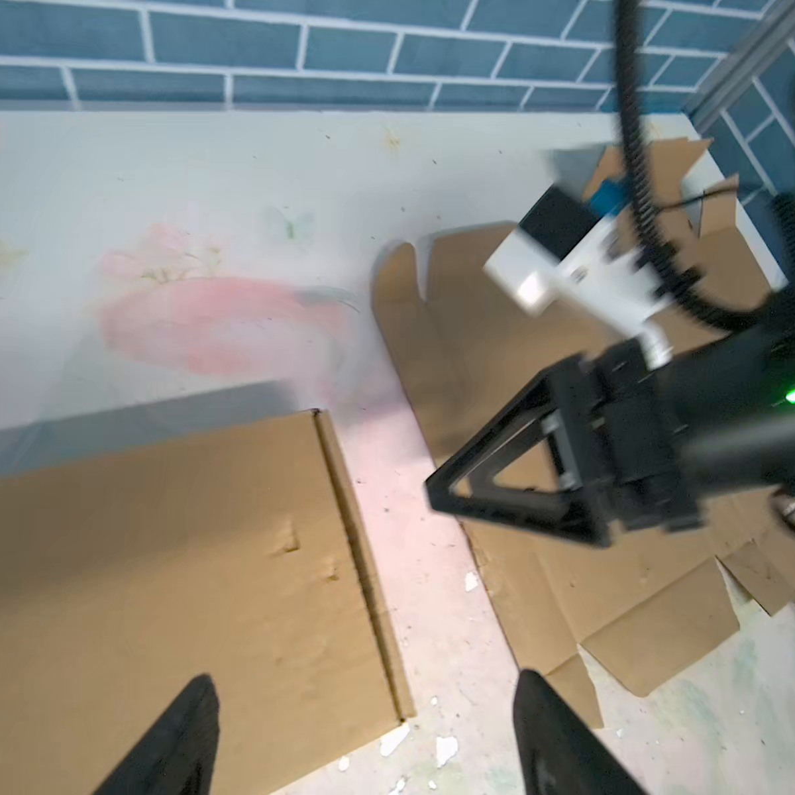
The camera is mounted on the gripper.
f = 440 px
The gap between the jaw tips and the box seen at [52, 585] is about 170 millimeters.
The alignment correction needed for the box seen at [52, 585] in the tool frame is 134 millimeters left and 55 millimeters down.
